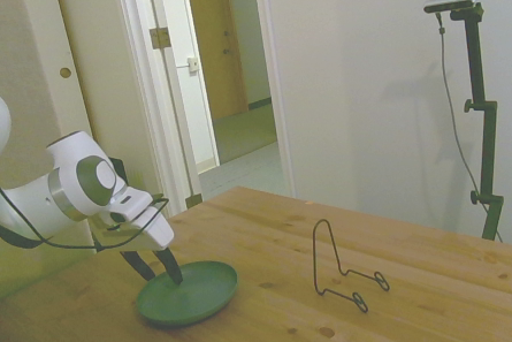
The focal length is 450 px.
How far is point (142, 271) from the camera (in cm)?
93.2
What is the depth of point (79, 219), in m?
0.737
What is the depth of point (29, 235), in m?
0.713
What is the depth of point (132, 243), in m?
0.867
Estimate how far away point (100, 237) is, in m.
0.918
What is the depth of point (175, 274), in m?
0.889
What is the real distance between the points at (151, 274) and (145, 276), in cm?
1.3
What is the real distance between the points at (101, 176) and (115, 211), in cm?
8.9
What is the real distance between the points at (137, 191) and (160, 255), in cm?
12.8
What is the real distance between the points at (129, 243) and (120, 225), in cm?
6.4
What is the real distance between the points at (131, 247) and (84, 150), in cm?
21.8
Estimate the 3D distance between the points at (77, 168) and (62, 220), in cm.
8.6
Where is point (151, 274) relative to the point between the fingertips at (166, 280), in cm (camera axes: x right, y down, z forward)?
-3.7, -0.6, 2.0
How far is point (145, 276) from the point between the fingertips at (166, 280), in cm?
4.7
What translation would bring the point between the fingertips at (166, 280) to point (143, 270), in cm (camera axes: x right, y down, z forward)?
-5.0, -1.9, 0.7
